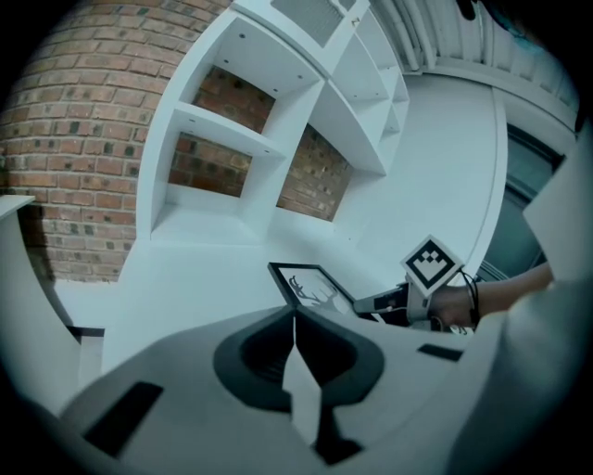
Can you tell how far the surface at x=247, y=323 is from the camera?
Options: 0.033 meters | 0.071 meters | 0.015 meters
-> 0.071 meters
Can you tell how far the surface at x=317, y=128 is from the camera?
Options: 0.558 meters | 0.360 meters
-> 0.558 meters
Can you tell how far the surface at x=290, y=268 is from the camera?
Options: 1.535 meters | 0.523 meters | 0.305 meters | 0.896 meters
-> 0.305 meters
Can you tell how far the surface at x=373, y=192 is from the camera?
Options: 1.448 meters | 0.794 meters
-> 0.794 meters
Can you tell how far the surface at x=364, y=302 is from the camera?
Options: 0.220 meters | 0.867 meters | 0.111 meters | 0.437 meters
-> 0.220 meters
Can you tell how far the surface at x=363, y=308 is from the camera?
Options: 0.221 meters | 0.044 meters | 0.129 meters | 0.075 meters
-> 0.221 meters
